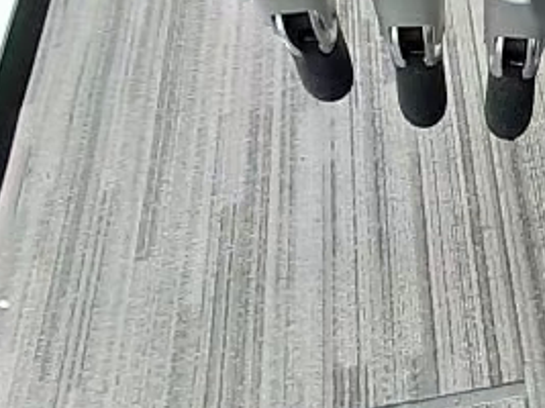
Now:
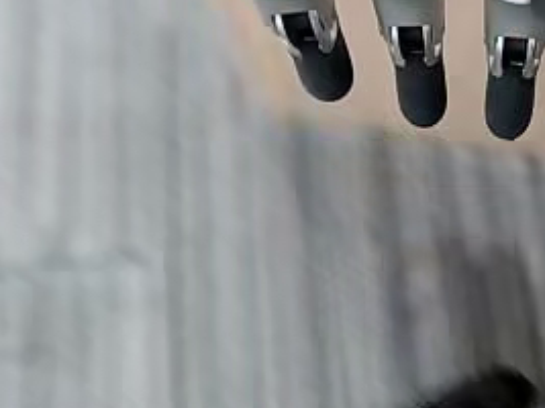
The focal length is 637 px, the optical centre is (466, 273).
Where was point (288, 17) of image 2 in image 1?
on the gripper
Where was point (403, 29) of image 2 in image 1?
on the gripper
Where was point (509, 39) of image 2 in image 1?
on the gripper
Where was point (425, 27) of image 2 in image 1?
on the gripper
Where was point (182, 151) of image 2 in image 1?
out of view
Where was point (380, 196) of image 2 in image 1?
out of view
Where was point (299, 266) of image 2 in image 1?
out of view
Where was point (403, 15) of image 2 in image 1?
on the gripper
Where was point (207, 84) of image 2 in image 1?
out of view
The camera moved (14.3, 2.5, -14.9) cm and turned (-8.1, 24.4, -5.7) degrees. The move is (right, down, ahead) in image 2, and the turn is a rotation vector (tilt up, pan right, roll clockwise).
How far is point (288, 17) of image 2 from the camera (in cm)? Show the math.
Match in image 1: it moves with the camera, so can't triangulate
Estimated depth: about 15.6 cm
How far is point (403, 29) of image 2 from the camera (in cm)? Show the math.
Match in image 1: it moves with the camera, so can't triangulate
Estimated depth: about 15.9 cm
